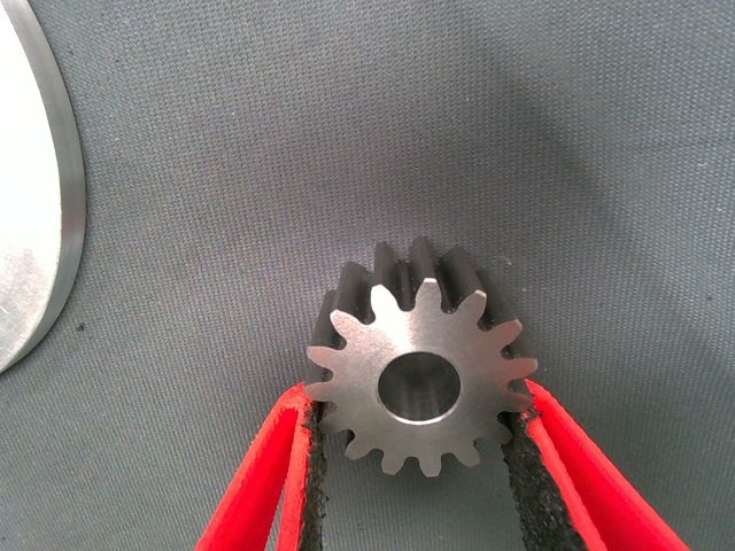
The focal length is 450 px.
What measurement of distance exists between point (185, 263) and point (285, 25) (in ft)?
0.169

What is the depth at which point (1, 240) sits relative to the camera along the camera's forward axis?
0.293ft

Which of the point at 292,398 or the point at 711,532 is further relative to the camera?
the point at 711,532

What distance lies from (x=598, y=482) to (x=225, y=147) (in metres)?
0.087

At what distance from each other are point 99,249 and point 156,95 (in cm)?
3.6

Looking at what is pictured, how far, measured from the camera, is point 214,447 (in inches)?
4.52

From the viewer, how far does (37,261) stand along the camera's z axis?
90 mm

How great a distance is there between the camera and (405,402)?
0.086 metres

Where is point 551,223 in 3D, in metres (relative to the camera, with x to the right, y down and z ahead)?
(0.037, -0.012, 0.090)

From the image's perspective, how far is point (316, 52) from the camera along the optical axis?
8.0 centimetres

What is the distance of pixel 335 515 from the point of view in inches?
4.83

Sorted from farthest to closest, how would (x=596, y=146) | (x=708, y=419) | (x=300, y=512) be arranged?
(x=708, y=419)
(x=596, y=146)
(x=300, y=512)

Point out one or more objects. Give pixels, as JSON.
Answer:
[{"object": "planetary gear", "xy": [420, 366]}]

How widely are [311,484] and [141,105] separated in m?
0.076

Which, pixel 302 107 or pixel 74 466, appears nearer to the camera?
pixel 302 107

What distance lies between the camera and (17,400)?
112 mm

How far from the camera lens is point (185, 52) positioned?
0.080m

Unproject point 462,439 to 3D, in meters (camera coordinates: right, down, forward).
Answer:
(0.017, 0.029, 0.083)
